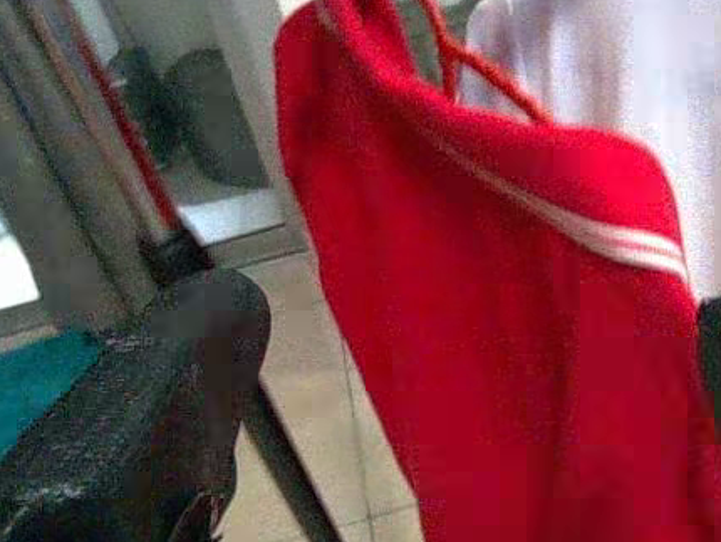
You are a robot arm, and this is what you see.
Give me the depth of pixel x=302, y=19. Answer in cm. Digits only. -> 31.1
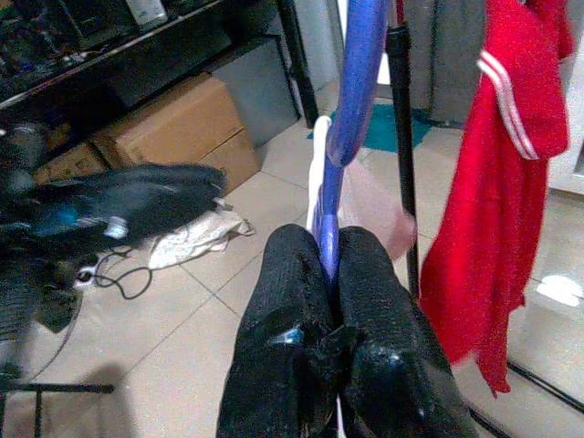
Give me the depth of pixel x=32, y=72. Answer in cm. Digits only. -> 106.6
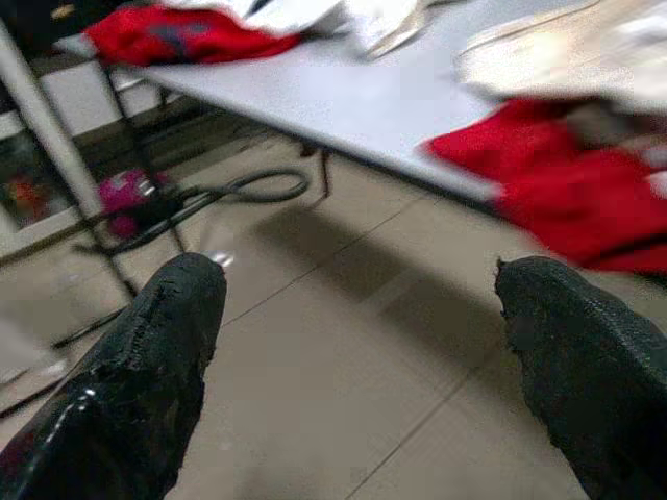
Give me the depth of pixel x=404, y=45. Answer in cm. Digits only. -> 51.6
